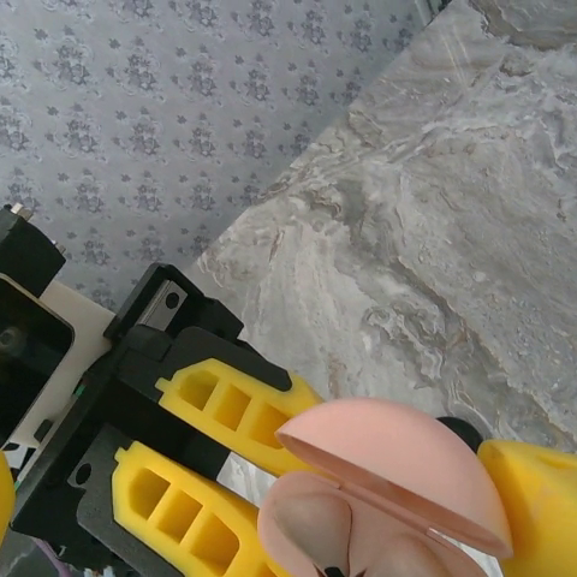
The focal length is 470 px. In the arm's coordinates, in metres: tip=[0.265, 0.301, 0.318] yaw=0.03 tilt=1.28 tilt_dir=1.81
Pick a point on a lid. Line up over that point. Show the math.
Lid: at (404, 462)
Going straight down, the gripper lands at: (287, 493)
Offset right in the image ≈ 0.029 m
Offset up in the image ≈ -0.004 m
Image right, in the arm's axes = (cos(yaw), sin(yaw)) = (cos(0.03), sin(0.03)) = (1.000, 0.030)
Image up, in the arm's axes = (-sin(yaw), cos(yaw)) = (-0.030, 1.000)
Move = offset right * image right + offset up * image up = 0.029 * (1.000, 0.030) + (-0.004) * (-0.030, 1.000) = (0.029, -0.003) m
New position = tip + move = (0.265, 0.301) + (0.029, -0.003) = (0.294, 0.298) m
Distance to move = sqrt(0.029^2 + (-0.003)^2) = 0.029 m
Lined up to begin with (within 0.02 m)? 0.029 >= 0.02, so no
